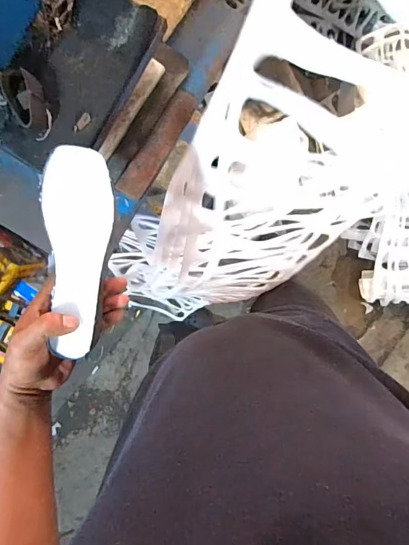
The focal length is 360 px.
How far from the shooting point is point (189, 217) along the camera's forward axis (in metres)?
0.541

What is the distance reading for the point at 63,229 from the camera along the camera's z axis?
0.368 m

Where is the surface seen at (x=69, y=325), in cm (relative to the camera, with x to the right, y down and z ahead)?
(-13.8, 5.4, 37.0)

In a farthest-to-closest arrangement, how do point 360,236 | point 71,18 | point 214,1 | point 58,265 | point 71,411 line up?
point 71,411 > point 360,236 > point 214,1 > point 71,18 > point 58,265

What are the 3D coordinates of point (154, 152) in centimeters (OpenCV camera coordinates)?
(-8.1, -19.6, 56.7)

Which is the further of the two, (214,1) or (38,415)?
(214,1)

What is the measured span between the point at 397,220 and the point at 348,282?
261 mm

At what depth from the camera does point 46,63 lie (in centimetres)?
43.6

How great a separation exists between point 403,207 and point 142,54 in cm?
103.8

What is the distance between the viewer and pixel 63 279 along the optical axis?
1.244 ft

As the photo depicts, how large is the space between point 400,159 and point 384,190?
0.339ft

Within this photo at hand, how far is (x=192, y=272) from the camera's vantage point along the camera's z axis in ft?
2.032

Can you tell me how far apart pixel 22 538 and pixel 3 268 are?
94.2 centimetres

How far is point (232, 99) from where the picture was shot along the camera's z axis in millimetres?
408

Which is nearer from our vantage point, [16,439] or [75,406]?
[16,439]

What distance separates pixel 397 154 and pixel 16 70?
1.074m

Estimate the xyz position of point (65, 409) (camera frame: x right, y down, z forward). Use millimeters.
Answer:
(-525, 511, 1386)

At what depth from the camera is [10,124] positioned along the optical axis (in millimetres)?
457

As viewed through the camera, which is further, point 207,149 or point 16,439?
point 207,149

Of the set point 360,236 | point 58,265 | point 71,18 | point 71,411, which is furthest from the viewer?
point 71,411

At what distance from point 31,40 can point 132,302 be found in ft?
3.230

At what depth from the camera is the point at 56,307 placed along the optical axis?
38.2 cm

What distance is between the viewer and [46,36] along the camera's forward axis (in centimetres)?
43.1
